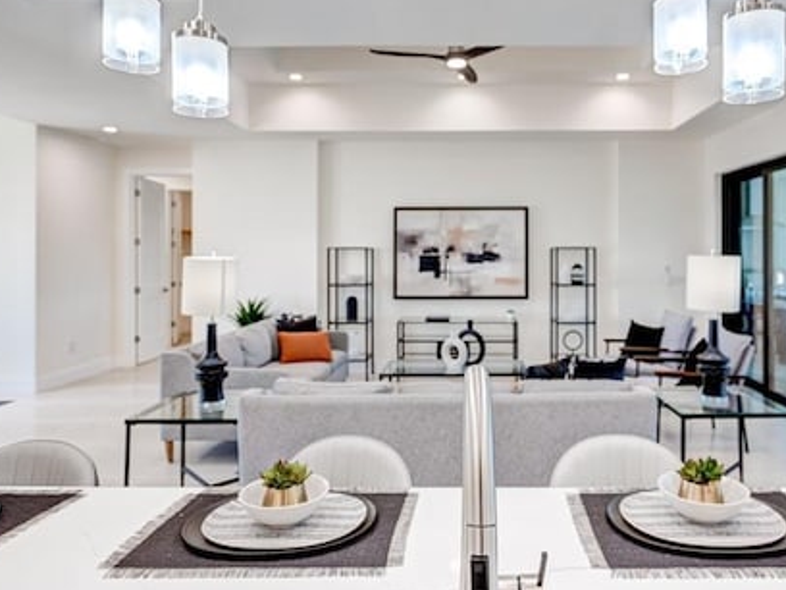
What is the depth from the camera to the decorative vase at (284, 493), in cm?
138.8
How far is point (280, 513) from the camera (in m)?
1.365
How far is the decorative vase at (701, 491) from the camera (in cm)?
140.4
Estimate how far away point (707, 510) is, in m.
1.386
